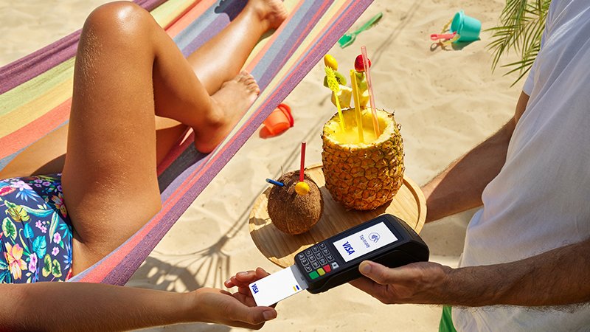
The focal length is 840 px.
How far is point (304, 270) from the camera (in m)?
1.288
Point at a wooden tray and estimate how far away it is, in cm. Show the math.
Location: (329, 220)
Opposite edges: (252, 236), (425, 199)
Size in pixels = √((425 − 252)² + (236 − 199)²) = 177 px
Real size ≈ 31.9 cm
Depth = focal length × real size / size in pixels = 840 × 31.9 / 177 = 151.4 cm
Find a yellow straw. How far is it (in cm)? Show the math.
Location: (357, 105)
Opposite edges: (352, 69), (362, 142)
Size in pixels = √((362 − 352)² + (142 − 69)²) = 74 px
Real size ≈ 13.0 cm
Depth = focal length × real size / size in pixels = 840 × 13.0 / 74 = 147.6 cm
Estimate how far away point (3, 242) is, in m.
1.657
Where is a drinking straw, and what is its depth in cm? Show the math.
Location: (370, 91)
Opposite edges: (363, 46), (377, 136)
Size in pixels = √((377 − 363)² + (136 − 46)²) = 91 px
Real size ≈ 16.1 cm
Depth = focal length × real size / size in pixels = 840 × 16.1 / 91 = 148.6 cm
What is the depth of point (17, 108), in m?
2.191
